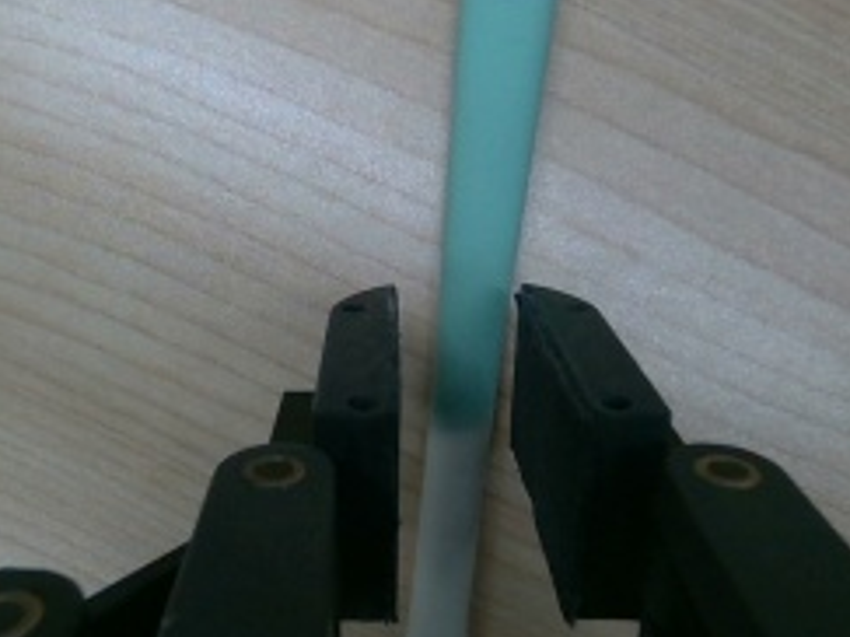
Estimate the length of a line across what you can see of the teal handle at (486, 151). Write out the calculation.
Actual size ≈ 1.3 cm
Edge pixels: (447, 148), (531, 156)
Size in the image = √((531 − 447)² + (156 − 148)²) = 84 px
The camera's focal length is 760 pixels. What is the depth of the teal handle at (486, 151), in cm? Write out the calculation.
Distance from the camera = focal length × actual size ÷ size in the image = 760 × 1.3 ÷ 84 = 11.8 cm
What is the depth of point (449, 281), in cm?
10.8
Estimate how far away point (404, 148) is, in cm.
12.0
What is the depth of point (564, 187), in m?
0.12
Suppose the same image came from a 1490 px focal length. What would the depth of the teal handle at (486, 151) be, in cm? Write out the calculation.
Distance from the camera = focal length × actual size ÷ size in the image = 1490 × 1.3 ÷ 84 = 23.1 cm
